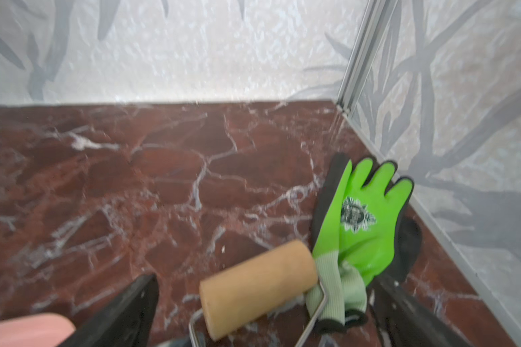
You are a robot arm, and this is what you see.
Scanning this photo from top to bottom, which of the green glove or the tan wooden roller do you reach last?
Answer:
the tan wooden roller
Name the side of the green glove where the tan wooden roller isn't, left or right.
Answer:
right
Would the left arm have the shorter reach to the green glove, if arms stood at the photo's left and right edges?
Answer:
no
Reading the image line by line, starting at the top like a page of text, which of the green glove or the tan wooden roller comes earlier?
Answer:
the green glove
